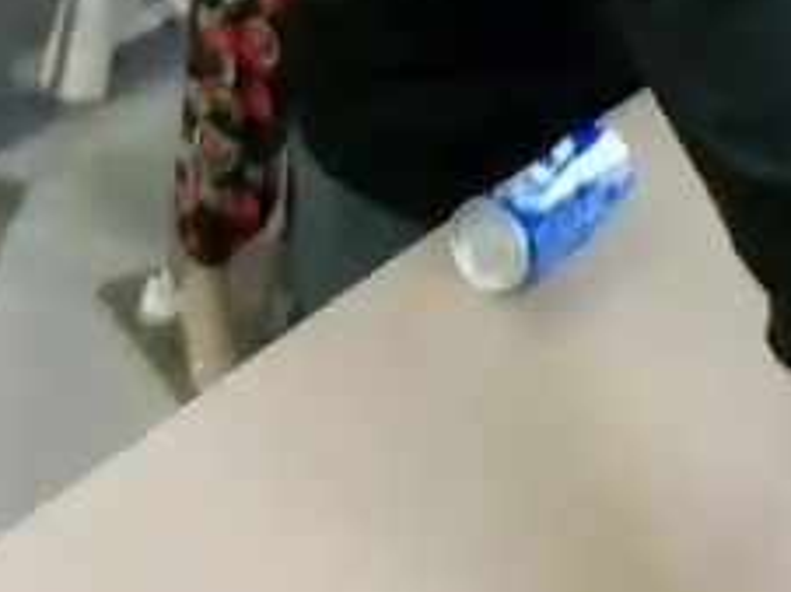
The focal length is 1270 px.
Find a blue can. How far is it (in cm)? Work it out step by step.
Location: (547, 208)
Opposite edges: (519, 173), (573, 254)
Apparent span = √((573 - 519)² + (254 - 173)²) = 97 px
True span ≈ 5.7 cm
Distance from the camera = focal length · true span / apparent span = 1270 · 5.7 / 97 = 74.6 cm
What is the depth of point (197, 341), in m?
1.725
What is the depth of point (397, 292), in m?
0.679
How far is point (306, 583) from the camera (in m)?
0.530
